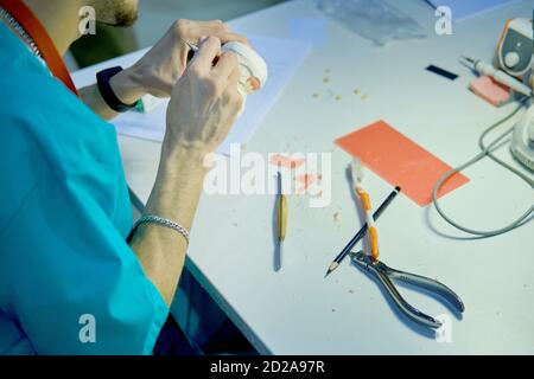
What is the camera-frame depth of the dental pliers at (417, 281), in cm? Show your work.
Edge pixels: (350, 258), (464, 310)
Physical size across the view ~ 16.5 cm
Apparent size = sqrt((464 - 350)**2 + (310 - 258)**2) = 125 px
Focal length ~ 490 px
Depth = focal length * physical size / apparent size = 490 * 16.5 / 125 = 64.7 cm
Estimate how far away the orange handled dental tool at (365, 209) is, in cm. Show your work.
Edge pixels: (352, 159), (378, 260)
Physical size across the view ~ 16.0 cm
Apparent size = sqrt((378 - 352)**2 + (260 - 159)**2) = 104 px
Depth = focal length * physical size / apparent size = 490 * 16.0 / 104 = 75.4 cm
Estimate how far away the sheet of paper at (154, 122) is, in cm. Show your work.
Edge pixels: (141, 138), (304, 42)
Physical size across the view ~ 37.6 cm
Apparent size = sqrt((304 - 141)**2 + (138 - 42)**2) = 189 px
Depth = focal length * physical size / apparent size = 490 * 37.6 / 189 = 97.5 cm
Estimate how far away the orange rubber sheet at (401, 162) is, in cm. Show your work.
Edge pixels: (335, 141), (468, 181)
Physical size across the view ~ 23.8 cm
Apparent size = sqrt((468 - 335)**2 + (181 - 141)**2) = 139 px
Depth = focal length * physical size / apparent size = 490 * 23.8 / 139 = 83.9 cm
